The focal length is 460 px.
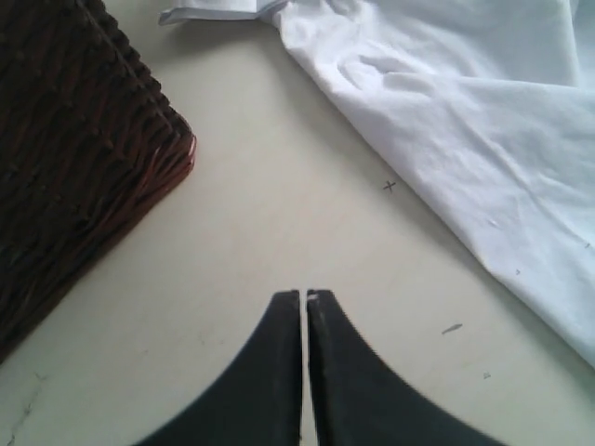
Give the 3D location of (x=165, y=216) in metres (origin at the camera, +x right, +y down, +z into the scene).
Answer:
(-0.102, 0.011, 0.356)

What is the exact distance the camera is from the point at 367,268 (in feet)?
1.029

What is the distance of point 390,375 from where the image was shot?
77 mm

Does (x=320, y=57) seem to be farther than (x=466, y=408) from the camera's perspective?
Yes

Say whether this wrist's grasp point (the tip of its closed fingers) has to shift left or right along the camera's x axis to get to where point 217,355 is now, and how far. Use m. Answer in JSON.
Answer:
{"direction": "left", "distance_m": 0.054}

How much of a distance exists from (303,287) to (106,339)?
0.474 ft

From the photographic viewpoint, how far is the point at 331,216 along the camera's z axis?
0.333 m

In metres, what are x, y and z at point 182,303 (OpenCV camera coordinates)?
(-0.081, 0.072, 0.327)

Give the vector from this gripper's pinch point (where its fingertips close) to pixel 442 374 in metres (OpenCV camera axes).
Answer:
(0.088, 0.073, 0.161)

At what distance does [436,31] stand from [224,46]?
0.182 meters

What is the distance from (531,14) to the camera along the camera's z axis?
349 mm

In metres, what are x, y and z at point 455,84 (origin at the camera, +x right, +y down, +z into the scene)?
(0.115, -0.086, 0.334)

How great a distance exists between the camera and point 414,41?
37.1 cm

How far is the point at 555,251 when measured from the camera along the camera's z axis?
0.288m

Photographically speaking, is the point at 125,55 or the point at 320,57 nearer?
the point at 125,55

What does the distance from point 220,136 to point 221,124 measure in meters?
0.011

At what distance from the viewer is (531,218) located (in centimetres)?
29.8

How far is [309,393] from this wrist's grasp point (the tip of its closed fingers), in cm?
19.0

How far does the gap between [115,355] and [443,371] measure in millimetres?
219

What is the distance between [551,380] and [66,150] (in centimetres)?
31.2

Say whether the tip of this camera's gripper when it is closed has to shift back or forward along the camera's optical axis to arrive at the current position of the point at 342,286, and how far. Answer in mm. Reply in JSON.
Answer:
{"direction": "forward", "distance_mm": 192}

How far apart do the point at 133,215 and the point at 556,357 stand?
297 mm

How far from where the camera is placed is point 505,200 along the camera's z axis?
0.997 ft

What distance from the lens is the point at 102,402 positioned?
0.309 m
